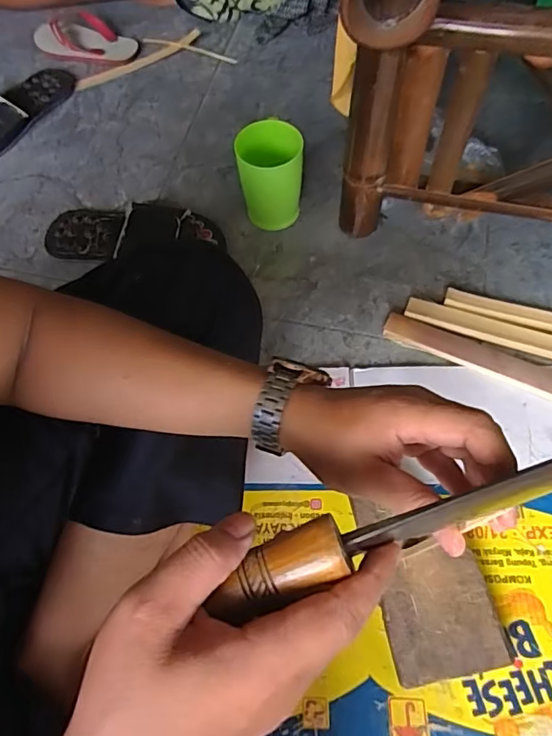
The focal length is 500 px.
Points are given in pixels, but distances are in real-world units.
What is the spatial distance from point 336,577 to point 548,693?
0.408 meters

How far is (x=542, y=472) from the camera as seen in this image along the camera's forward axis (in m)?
0.242

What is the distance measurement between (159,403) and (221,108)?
71.3cm

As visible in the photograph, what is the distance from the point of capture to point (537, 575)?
1.776ft

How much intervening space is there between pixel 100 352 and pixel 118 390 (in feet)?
0.102

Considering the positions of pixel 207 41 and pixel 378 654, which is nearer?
pixel 378 654

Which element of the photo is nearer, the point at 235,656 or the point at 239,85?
the point at 235,656

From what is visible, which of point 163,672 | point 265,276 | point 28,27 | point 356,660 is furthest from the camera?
point 28,27

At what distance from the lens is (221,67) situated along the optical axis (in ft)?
2.997

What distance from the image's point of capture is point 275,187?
66.7 cm

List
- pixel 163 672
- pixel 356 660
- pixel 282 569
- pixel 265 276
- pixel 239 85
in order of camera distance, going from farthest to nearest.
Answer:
pixel 239 85 → pixel 265 276 → pixel 356 660 → pixel 282 569 → pixel 163 672

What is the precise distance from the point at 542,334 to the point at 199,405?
1.598ft

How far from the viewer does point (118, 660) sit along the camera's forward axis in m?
0.212

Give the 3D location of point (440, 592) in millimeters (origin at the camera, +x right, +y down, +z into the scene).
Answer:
(160, 219, 510)

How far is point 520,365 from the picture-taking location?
633mm

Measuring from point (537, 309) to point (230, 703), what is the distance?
61.2 centimetres

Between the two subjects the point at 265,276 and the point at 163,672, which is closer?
the point at 163,672

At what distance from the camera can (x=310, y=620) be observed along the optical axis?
0.719 ft

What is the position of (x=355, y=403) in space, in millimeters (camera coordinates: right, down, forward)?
(48, 21, 310)

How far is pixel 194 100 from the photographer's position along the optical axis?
88.4 cm

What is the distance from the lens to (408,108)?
532 mm

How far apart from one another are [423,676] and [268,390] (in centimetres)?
33.3

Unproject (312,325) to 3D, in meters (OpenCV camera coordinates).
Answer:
(0.048, -0.058, 0.681)
